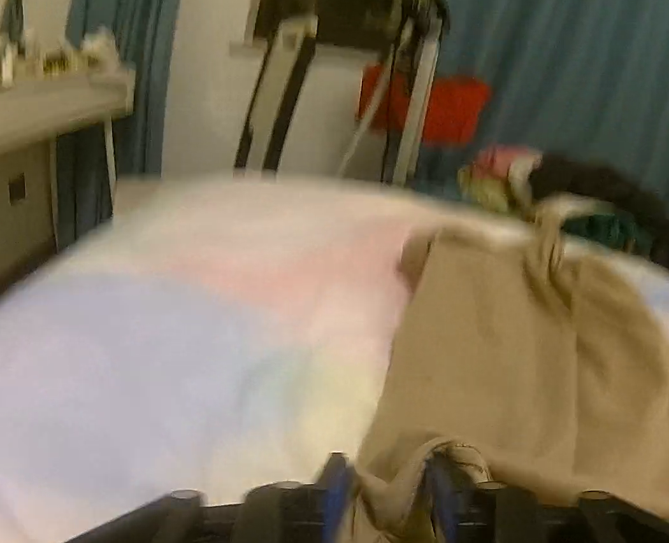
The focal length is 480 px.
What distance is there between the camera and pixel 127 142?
75.51 inches

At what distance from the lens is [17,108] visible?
1133 millimetres

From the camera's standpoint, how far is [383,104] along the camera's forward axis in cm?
127.2

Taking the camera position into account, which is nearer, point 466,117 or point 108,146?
point 466,117

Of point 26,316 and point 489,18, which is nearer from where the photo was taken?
point 26,316

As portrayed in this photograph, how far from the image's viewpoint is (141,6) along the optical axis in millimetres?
1730

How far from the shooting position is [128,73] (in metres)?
1.703

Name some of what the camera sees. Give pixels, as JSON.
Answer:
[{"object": "tan garment", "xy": [538, 354]}]

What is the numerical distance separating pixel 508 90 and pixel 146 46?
1.452m

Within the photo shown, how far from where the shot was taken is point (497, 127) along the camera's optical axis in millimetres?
1510

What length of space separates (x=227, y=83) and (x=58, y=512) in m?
1.989

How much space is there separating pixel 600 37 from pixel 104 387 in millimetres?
1697

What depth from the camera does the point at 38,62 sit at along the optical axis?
1.321 metres

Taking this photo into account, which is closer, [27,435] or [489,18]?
[27,435]

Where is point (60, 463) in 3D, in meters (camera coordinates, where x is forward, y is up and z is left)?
(0.172, -0.076, 0.123)

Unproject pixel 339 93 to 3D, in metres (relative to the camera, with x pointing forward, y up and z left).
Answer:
(1.748, 0.686, -0.006)

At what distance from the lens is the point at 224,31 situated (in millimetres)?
1810

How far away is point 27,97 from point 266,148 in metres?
0.791
